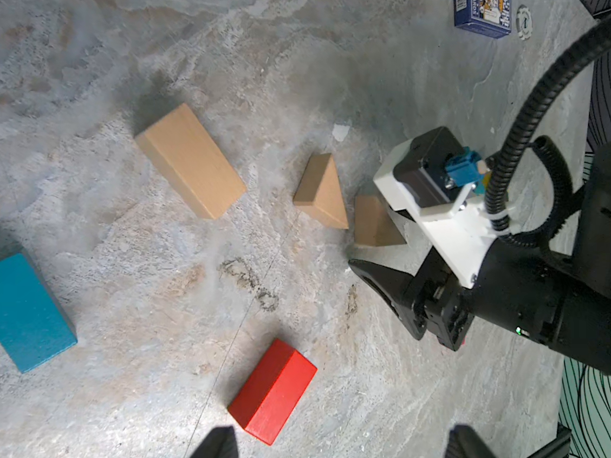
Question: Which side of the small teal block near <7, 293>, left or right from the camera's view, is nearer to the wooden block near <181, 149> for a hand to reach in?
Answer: right

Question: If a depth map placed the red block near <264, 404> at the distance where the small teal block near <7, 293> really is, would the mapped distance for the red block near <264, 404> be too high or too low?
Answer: too low

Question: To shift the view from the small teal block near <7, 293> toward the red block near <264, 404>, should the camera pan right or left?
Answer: right

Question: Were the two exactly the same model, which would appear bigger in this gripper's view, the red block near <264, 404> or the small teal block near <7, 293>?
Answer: the small teal block

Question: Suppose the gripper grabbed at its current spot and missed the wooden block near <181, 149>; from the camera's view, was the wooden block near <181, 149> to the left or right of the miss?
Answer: left

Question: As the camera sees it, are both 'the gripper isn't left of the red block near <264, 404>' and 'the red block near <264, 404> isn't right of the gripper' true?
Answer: yes

